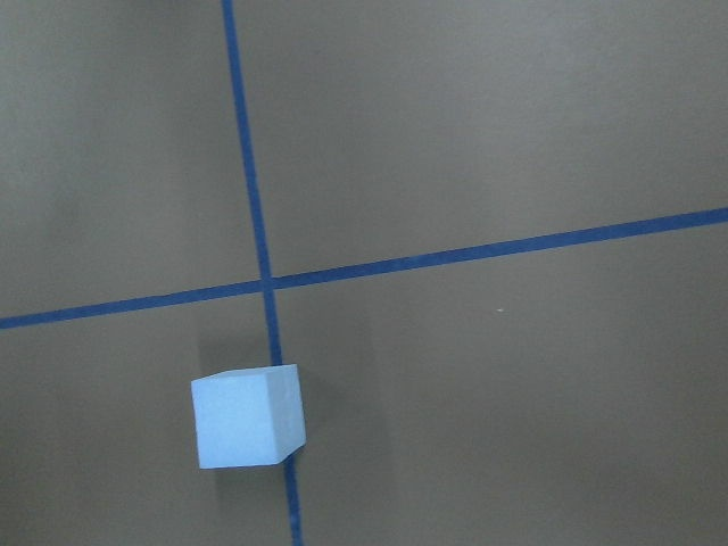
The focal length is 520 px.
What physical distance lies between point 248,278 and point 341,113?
0.505ft

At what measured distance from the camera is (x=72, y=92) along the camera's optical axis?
1.563ft

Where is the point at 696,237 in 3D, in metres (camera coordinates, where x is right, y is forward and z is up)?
(0.231, 0.364, 0.024)

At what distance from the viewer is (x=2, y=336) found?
1.561ft

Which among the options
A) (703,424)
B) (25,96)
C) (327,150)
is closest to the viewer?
(703,424)

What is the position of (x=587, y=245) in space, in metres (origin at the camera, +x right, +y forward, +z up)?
(0.161, 0.378, 0.019)

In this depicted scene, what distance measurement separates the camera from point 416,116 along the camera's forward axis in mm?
411

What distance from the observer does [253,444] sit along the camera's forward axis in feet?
1.169

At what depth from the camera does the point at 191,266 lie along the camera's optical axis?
44.1 centimetres

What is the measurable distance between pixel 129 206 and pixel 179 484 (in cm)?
23.9

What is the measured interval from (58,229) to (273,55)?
24.7 cm

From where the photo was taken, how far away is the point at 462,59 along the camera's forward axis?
1.334 feet

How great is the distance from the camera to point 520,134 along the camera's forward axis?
1.292ft

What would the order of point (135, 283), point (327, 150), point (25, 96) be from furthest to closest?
point (25, 96)
point (135, 283)
point (327, 150)

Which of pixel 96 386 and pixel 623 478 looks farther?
pixel 96 386

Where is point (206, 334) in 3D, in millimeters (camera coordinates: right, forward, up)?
(-131, 435, -53)

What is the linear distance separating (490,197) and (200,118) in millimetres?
253

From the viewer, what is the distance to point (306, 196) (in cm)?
42.5

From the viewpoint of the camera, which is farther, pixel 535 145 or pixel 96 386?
pixel 96 386

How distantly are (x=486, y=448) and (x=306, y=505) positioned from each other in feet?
0.478

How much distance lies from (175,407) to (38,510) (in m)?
0.160

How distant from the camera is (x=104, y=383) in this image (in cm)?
45.1

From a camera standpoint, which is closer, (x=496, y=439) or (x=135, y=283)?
(x=496, y=439)
